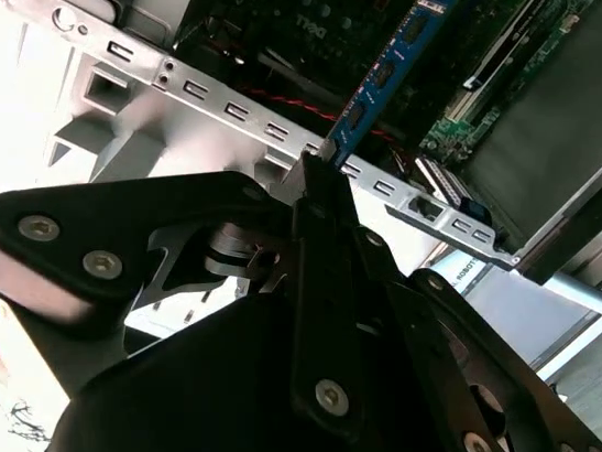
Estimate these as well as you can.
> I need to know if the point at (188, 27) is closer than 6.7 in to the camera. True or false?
false
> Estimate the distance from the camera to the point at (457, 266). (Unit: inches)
17.6 in
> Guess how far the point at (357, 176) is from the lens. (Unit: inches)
9.2 in
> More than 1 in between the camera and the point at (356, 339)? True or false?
true
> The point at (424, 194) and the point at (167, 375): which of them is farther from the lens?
the point at (424, 194)
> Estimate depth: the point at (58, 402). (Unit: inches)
2.7 in
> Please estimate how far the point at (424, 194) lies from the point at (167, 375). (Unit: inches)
7.9 in
